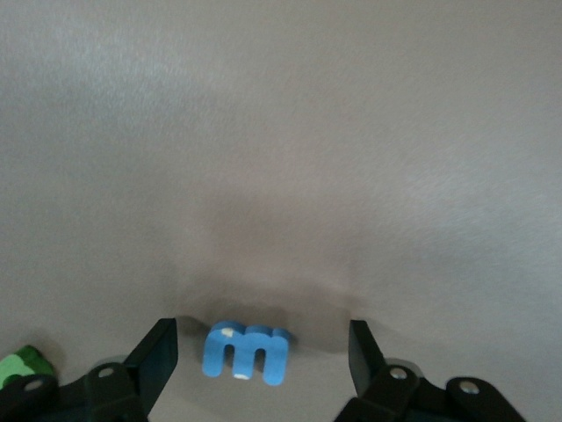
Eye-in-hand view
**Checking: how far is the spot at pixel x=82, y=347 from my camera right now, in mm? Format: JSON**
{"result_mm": 157}

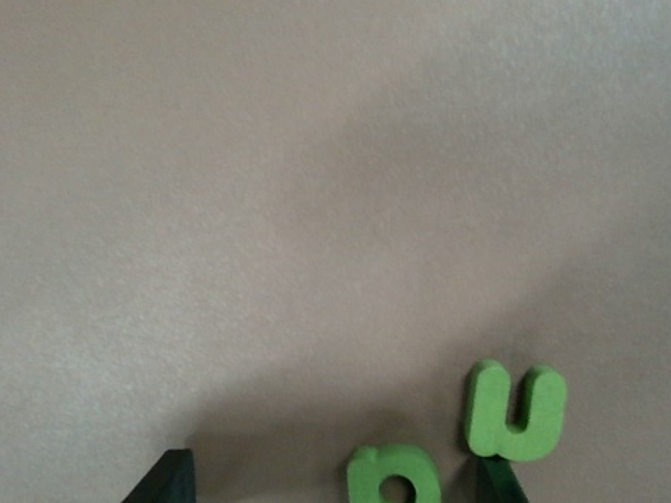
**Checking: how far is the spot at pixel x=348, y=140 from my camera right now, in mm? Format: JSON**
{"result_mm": 145}

